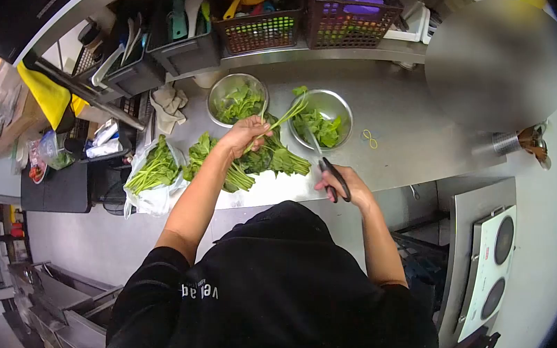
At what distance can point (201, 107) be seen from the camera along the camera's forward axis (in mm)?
675

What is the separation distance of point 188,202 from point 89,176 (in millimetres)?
1083

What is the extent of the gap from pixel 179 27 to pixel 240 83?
0.320m

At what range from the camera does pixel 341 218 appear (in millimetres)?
1434

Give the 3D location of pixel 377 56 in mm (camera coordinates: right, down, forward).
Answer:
(385, -441, 659)

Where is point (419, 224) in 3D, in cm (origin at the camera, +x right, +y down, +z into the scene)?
(118.1, 42.4, 146.2)

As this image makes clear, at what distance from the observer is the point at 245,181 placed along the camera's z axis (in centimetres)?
63.2

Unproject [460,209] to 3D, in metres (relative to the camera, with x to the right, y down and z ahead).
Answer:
(0.696, 0.141, 0.584)

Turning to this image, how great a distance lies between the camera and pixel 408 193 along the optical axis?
1.368 meters

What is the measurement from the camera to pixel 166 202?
0.590 m

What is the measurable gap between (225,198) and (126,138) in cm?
50.6

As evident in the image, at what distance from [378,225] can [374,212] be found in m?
0.029

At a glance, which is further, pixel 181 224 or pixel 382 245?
pixel 382 245

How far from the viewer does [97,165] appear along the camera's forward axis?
0.904 m

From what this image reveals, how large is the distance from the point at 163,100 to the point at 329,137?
22.60 inches

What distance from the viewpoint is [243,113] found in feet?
2.173

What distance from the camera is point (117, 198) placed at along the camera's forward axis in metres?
0.957

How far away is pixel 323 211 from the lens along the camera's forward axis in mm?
1582

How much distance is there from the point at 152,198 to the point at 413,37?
90.2 centimetres
